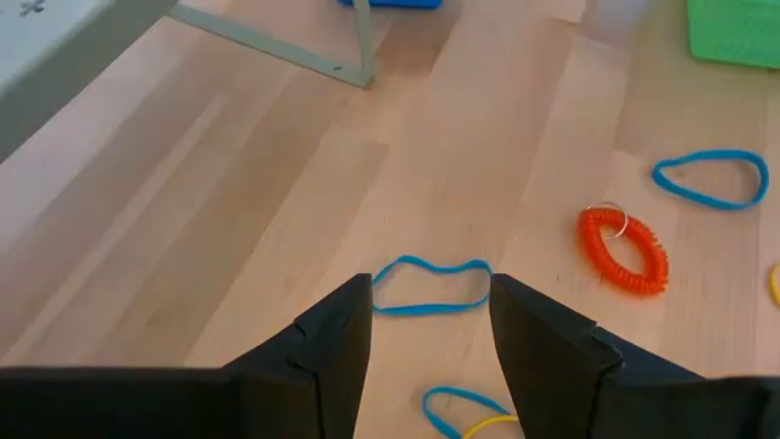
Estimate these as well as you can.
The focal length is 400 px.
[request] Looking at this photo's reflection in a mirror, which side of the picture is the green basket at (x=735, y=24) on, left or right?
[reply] left
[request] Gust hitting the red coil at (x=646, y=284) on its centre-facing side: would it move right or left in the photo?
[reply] right
